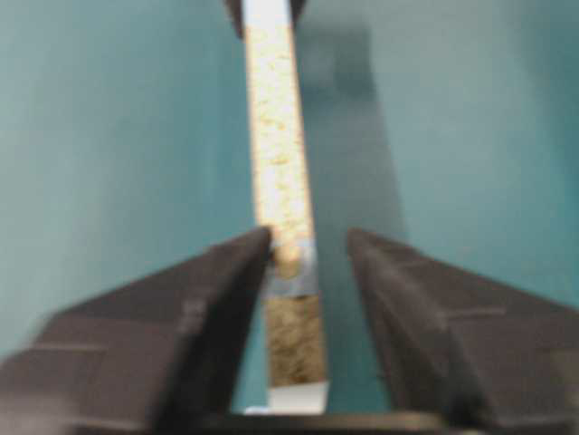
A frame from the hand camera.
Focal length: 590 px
Check if the spot at 154,322 is closer to camera than the spot at 535,234. Yes or no?
Answer:
Yes
How far does the spot at 342,57 lie from the point of view of this shot, in cm?
Answer:
23.6
Estimate the camera's range to the spot at 473,14. Measure in cm.
Answer:
24.3
the camera and the spot at 293,127 more than 24 centimeters apart? Yes or no?
Answer:
No
In the actual world, the spot at 535,234 is how far from the spot at 342,57, in cm?
Answer:
10.0
How far are the spot at 571,186 and the spot at 473,14 from each other, in cm?
Answer:
8.3
How far apart are the spot at 293,127 and the spot at 154,322 in real space, point to point, in cm?
Answer:
8.9
